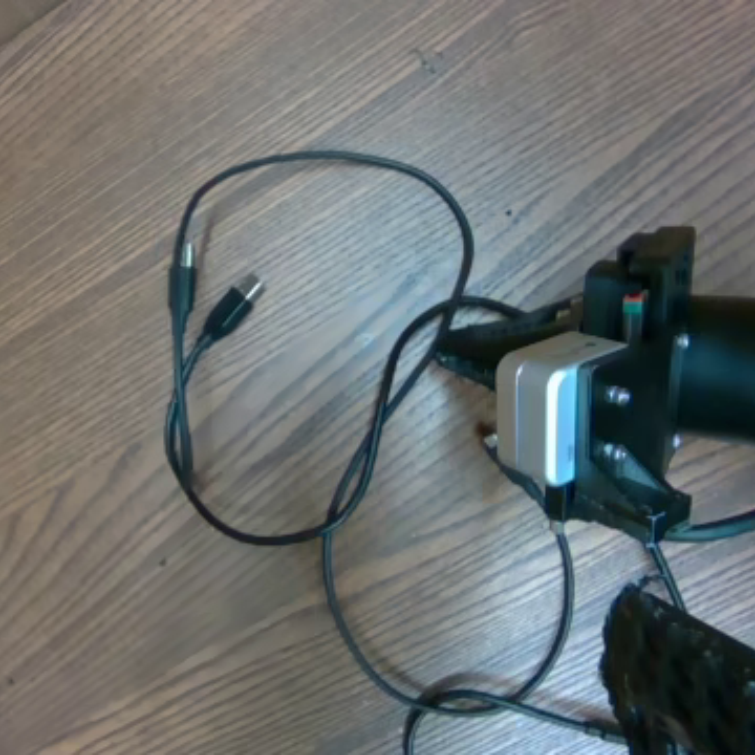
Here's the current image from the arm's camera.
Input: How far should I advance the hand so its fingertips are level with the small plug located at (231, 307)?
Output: 28.4 centimetres
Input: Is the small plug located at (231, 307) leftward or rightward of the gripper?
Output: left
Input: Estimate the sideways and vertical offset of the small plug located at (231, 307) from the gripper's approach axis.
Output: left: 2.8 centimetres, then down: 5.8 centimetres
